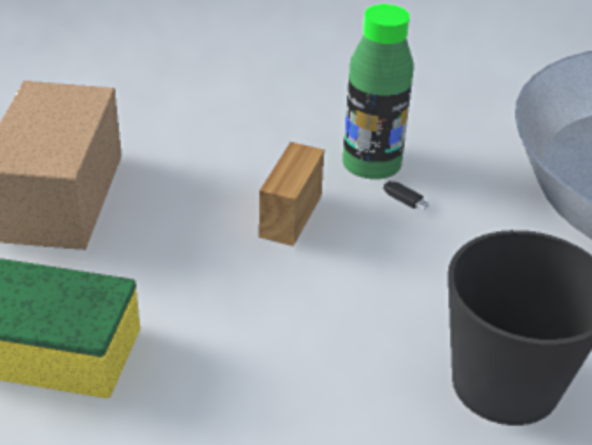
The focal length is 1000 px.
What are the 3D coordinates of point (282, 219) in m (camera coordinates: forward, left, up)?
(0.652, 0.009, 0.001)

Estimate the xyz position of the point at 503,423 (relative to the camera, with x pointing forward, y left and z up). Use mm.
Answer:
(548, -115, -111)

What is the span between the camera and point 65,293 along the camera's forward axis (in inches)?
22.12

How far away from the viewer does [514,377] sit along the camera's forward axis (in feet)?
1.686

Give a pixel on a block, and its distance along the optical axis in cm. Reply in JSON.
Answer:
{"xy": [291, 193], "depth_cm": 64.2}

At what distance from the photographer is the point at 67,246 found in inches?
25.63

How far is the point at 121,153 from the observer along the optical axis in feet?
2.405

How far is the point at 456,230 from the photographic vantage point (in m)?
0.682

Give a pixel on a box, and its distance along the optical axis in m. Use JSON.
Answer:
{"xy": [49, 165], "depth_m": 0.626}

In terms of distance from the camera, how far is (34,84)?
2.288ft

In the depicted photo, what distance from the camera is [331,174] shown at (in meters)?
0.727

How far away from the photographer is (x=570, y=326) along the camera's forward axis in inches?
22.03
